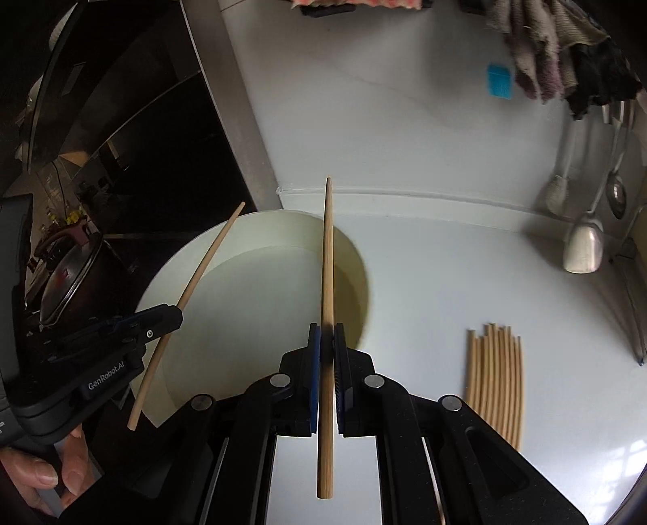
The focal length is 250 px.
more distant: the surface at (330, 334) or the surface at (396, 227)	surface at (396, 227)
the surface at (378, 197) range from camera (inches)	15
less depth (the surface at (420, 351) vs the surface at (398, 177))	surface at (420, 351)
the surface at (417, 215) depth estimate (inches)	15
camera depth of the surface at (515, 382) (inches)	7
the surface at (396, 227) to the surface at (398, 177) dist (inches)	3
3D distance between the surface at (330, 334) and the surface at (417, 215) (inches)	13
